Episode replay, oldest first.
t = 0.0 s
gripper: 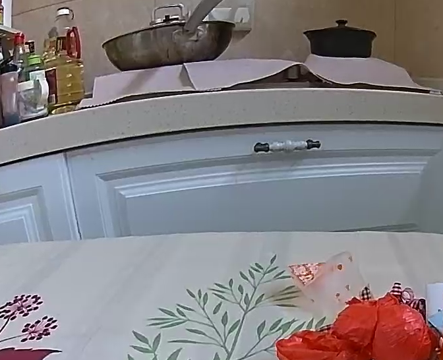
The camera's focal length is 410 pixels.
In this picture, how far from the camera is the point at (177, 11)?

About 961 mm

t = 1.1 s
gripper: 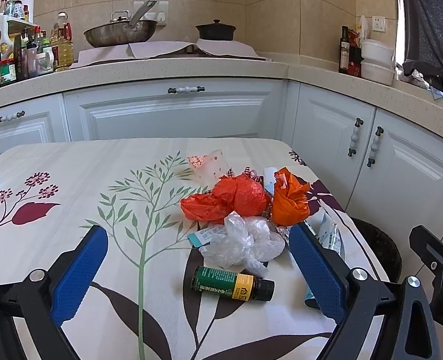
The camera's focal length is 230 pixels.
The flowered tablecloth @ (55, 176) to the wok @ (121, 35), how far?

About 629 mm

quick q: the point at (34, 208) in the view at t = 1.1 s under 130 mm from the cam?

No

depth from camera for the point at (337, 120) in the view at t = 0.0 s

About 732 mm

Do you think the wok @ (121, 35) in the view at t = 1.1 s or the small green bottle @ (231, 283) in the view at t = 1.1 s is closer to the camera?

The small green bottle

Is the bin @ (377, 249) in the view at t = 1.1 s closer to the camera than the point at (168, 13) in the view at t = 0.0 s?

Yes

